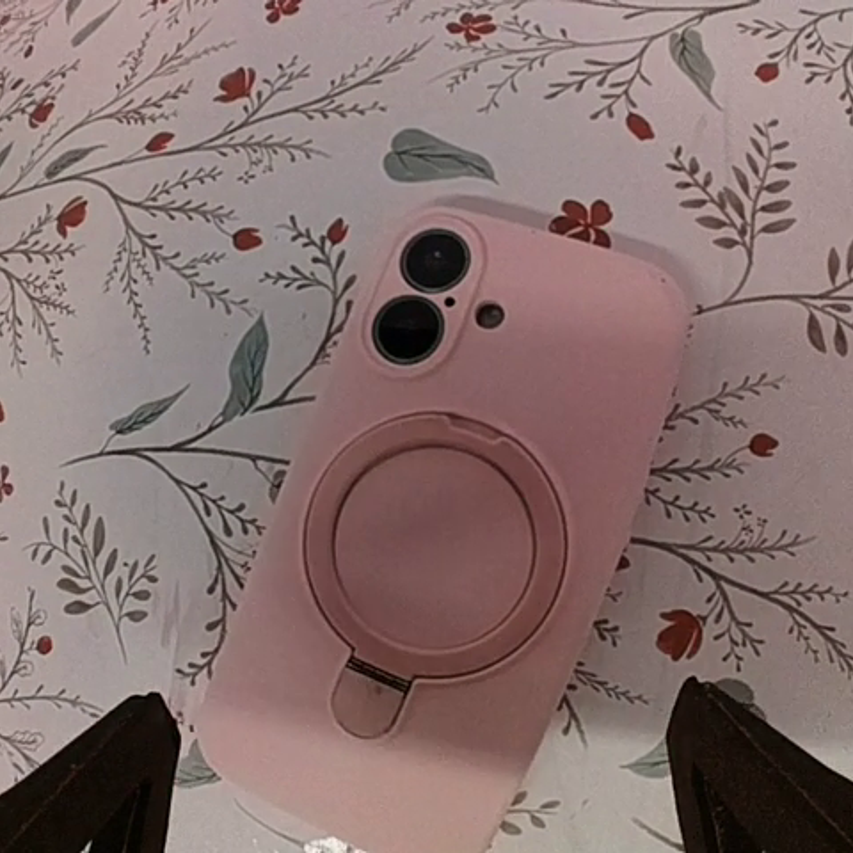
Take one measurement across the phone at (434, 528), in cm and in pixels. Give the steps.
Actual size ≈ 7.4 cm
Edge pixels: (288, 471), (602, 595)
Size in the image = sqrt((602 - 288)^2 + (595 - 471)^2) = 338 px
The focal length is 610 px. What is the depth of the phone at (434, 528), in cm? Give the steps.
Distance from the camera = focal length * actual size / size in the image = 610 * 7.4 / 338 = 13.4 cm
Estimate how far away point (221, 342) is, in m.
0.16
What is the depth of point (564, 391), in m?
0.12
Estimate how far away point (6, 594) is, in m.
0.16
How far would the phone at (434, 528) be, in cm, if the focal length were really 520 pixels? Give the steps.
Distance from the camera = focal length * actual size / size in the image = 520 * 7.4 / 338 = 11.4 cm
